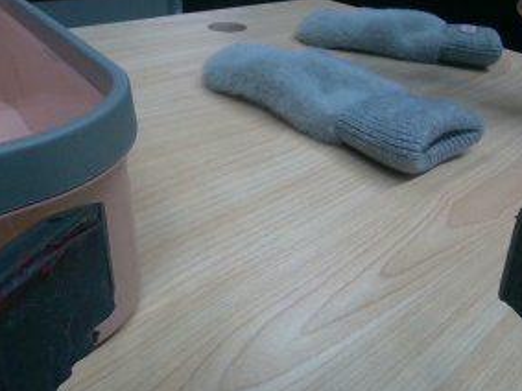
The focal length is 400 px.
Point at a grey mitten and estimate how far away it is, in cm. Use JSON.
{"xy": [338, 102], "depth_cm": 27.6}
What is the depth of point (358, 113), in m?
0.260
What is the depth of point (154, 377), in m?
0.142
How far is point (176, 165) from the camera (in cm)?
25.0
